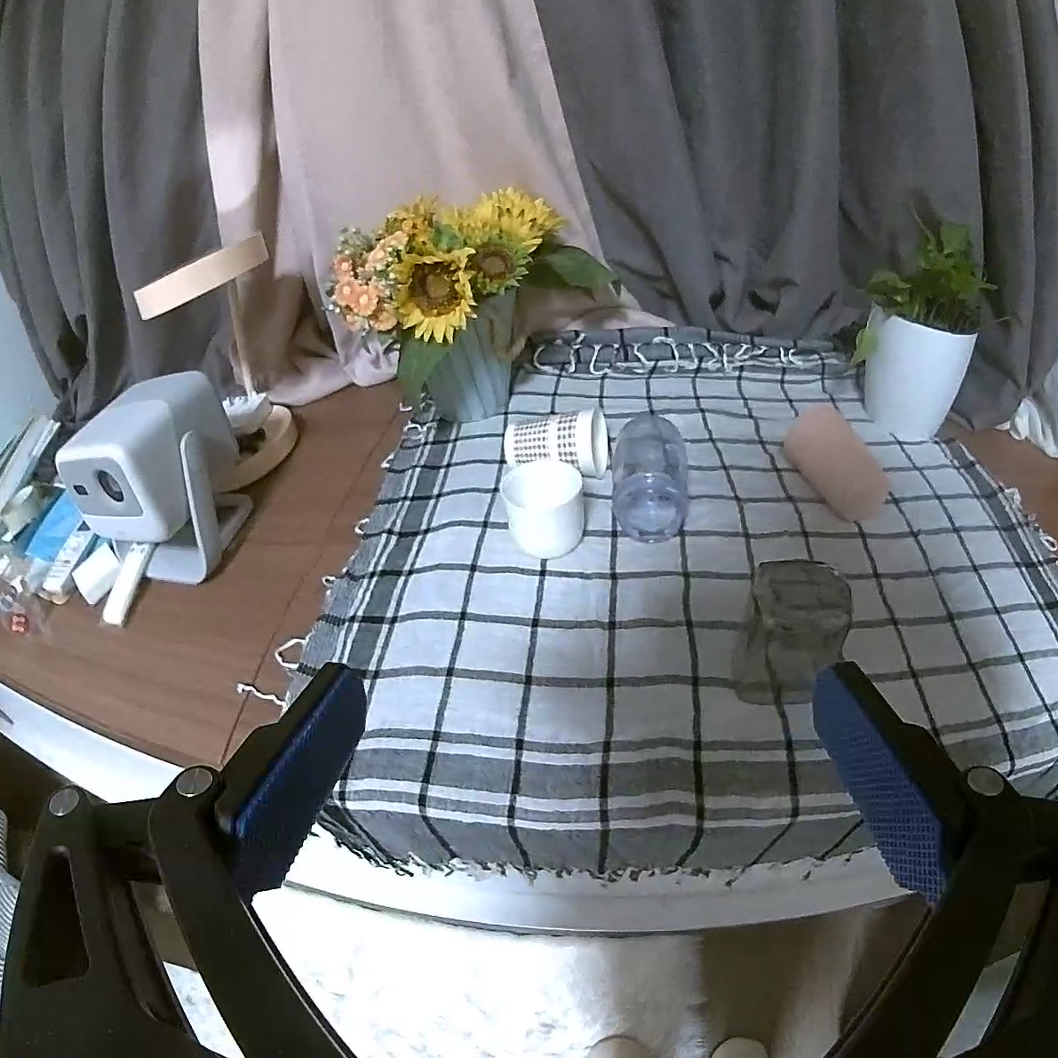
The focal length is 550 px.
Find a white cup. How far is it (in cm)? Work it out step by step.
Position in the image: (543, 496)
Edges: (537, 461), (552, 558)
Apparent size = √((552 - 537)² + (558 - 461)²) = 98 px
True size ≈ 8.4 cm
Depth = focal length × true size / apparent size = 550 × 8.4 / 98 = 47.1 cm
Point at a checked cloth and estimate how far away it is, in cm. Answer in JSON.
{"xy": [558, 716], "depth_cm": 35.1}
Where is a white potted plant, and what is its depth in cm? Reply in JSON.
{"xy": [918, 339], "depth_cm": 50.2}
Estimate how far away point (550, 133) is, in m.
0.584
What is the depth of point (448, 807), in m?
0.300
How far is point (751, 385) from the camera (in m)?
0.695
